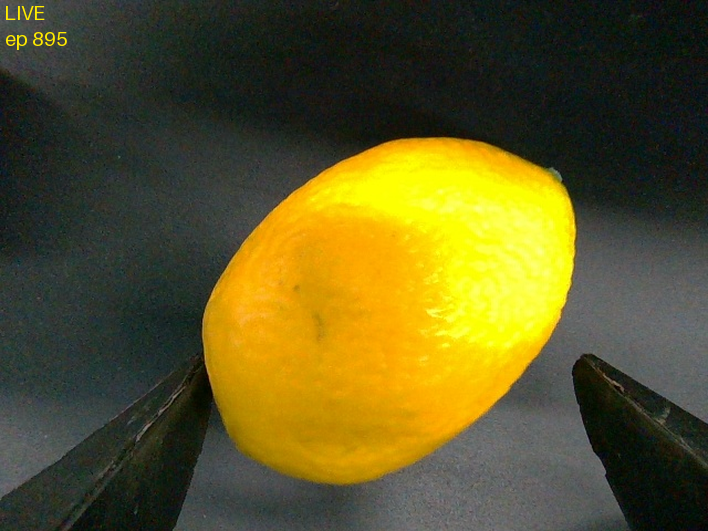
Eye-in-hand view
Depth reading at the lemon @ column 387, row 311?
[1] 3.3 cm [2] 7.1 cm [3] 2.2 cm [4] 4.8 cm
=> 2
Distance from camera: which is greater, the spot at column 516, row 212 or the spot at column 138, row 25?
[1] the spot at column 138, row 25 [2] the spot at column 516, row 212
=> 1
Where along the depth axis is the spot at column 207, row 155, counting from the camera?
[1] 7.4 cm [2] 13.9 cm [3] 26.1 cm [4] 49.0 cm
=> 2
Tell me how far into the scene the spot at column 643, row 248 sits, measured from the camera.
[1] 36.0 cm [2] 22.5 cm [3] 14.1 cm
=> 3
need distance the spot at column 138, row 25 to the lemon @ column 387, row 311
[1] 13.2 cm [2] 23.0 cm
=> 1
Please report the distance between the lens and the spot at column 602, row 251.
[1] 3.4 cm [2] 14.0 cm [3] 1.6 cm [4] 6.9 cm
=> 2
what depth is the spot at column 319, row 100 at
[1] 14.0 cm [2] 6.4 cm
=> 1
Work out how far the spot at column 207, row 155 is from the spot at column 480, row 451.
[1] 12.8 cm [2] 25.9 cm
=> 1
